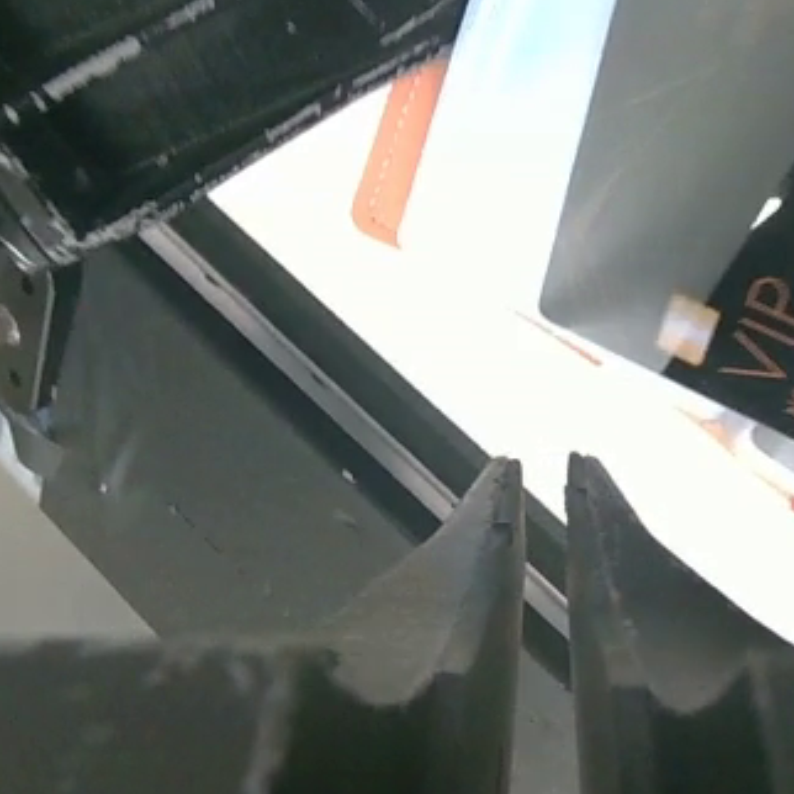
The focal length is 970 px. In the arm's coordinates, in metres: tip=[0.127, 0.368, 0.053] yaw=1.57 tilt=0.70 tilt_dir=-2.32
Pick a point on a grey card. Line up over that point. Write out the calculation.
Grey card: at (748, 104)
Where the gripper would land: (636, 384)
Offset right in the picture: about 0.017 m
Offset up in the picture: about 0.052 m
Picture right, in the arm's axes = (cos(yaw), sin(yaw)) = (cos(1.57), sin(1.57)) = (0.001, 1.000)
Picture up, in the arm's axes = (-sin(yaw), cos(yaw)) = (-1.000, 0.001)
Move = offset right * picture right + offset up * picture up = 0.017 * (0.001, 1.000) + 0.052 * (-1.000, 0.001) = (-0.052, 0.017) m
New position = tip + move = (0.127, 0.368) + (-0.052, 0.017) = (0.075, 0.385) m
Length of the move = sqrt((-0.052)^2 + 0.017^2) = 0.055 m
Lined up to begin with (within 0.02 m)? 0.055 >= 0.02, so no
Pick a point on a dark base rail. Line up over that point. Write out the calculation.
Dark base rail: at (329, 474)
Where the gripper would land: (636, 384)
Offset right in the picture: about -0.091 m
Offset up in the picture: about -0.054 m
Picture right, in the arm's axes = (cos(yaw), sin(yaw)) = (cos(1.57), sin(1.57)) = (0.001, 1.000)
Picture up, in the arm's axes = (-sin(yaw), cos(yaw)) = (-1.000, 0.001)
Move = offset right * picture right + offset up * picture up = -0.091 * (0.001, 1.000) + (-0.054) * (-1.000, 0.001) = (0.054, -0.091) m
New position = tip + move = (0.127, 0.368) + (0.054, -0.091) = (0.181, 0.277) m
Length of the move = sqrt(0.054^2 + (-0.091)^2) = 0.106 m
Lined up to begin with (within 0.02 m)? 0.106 >= 0.02, so no
